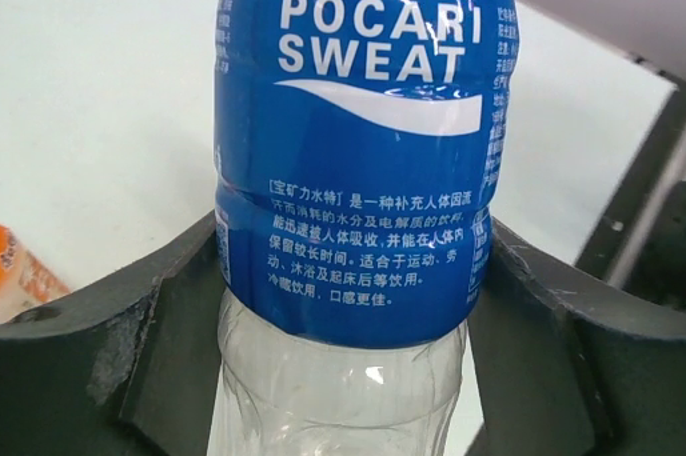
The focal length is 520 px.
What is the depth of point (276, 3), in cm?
8.6
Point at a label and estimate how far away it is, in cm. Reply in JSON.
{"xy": [365, 72], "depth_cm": 8.5}
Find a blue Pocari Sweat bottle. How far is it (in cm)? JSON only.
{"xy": [367, 19], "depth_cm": 8.3}
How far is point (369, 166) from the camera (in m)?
0.089
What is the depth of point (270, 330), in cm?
10.2
